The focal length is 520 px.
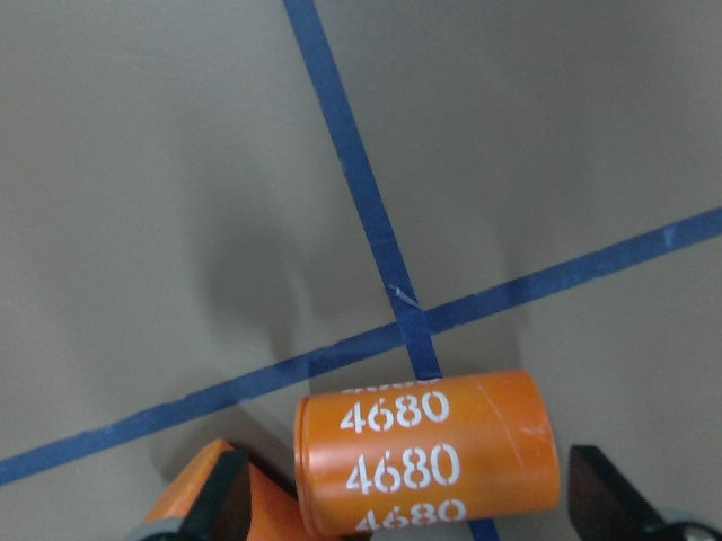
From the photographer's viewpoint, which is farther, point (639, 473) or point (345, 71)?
point (639, 473)

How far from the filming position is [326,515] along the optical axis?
0.527 feet

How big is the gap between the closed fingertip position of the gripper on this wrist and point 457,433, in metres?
0.018

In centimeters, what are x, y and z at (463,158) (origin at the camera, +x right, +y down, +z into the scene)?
(3.6, -4.1, 18.8)

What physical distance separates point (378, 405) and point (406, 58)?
0.119m

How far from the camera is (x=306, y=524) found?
16.4cm

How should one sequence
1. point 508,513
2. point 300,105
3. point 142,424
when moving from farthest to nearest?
1. point 142,424
2. point 300,105
3. point 508,513

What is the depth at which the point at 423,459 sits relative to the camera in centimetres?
15.9

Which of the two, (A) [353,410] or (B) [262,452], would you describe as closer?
(A) [353,410]

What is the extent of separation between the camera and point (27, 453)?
20.9cm

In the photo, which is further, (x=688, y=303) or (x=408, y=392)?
(x=688, y=303)

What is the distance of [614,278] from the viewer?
0.638 ft

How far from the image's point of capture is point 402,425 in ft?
0.536

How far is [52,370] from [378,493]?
0.447ft

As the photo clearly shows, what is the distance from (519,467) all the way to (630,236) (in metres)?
0.095

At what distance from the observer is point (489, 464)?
0.158 meters

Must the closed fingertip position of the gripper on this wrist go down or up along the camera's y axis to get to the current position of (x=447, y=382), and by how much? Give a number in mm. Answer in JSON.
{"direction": "up", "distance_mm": 20}

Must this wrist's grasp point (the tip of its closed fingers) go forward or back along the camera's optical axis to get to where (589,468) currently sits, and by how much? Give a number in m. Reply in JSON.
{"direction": "back", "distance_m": 0.030}

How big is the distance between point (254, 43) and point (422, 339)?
123 millimetres

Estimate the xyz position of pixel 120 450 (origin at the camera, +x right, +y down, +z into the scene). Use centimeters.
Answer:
(-9.7, 7.1, 20.9)

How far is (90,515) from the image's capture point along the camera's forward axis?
213 mm

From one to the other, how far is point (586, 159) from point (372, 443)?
4.89 inches

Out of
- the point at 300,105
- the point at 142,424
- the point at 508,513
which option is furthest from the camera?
the point at 142,424

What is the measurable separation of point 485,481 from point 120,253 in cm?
15.0

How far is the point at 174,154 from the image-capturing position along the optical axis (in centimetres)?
18.9

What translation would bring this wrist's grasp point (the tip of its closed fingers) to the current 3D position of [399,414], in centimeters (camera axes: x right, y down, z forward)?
(-0.1, -1.3, 0.5)

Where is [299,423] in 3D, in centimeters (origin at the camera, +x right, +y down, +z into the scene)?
(-2.1, 4.9, 17.0)
